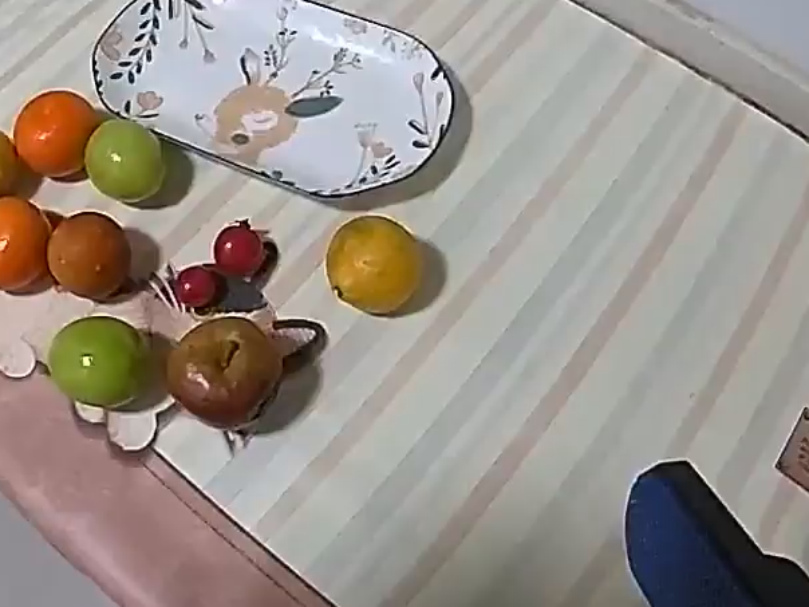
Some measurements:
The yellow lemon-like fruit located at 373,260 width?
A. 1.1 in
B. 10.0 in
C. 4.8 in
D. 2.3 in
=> D
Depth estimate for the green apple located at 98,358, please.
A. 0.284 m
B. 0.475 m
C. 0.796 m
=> B
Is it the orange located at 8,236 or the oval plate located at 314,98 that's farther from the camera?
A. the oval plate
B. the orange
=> A
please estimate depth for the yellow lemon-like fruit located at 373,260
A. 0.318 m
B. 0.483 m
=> B
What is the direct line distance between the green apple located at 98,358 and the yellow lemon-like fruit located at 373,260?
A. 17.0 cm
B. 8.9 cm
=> A
